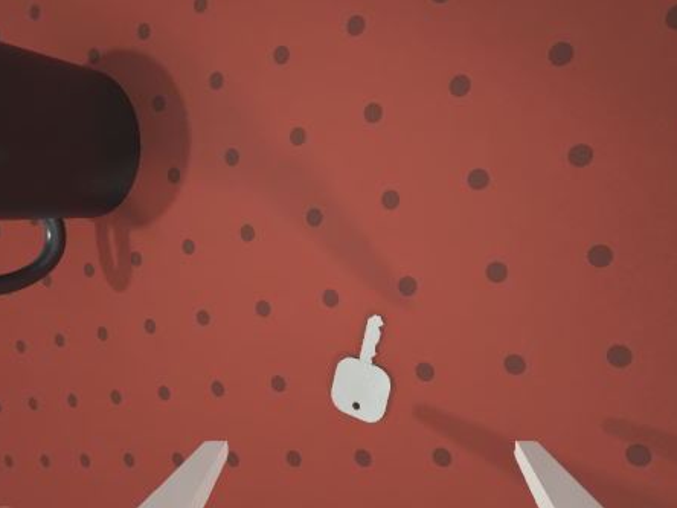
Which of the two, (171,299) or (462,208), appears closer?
(462,208)

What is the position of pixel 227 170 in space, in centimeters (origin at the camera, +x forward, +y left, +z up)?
(24.0, 5.6, 4.3)

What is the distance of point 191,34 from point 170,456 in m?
0.236

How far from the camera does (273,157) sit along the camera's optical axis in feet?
0.745

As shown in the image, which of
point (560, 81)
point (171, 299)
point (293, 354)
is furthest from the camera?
point (171, 299)

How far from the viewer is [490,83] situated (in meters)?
0.180

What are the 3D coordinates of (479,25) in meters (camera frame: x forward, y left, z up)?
(0.179, -0.057, 0.093)

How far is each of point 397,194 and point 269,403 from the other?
12.8 cm

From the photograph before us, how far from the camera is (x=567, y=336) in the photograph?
0.580 ft

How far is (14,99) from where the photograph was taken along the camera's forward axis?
206 millimetres

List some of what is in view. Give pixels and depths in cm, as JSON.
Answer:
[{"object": "key", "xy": [363, 379], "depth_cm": 21.5}]

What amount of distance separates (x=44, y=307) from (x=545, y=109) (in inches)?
12.48

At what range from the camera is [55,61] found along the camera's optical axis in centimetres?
23.9

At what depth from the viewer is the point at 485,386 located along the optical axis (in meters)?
0.193

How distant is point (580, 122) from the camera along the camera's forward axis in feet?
0.549

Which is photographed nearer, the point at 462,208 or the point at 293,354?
the point at 462,208

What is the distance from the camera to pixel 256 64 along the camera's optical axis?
0.741 ft

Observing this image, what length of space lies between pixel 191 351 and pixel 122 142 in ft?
0.390
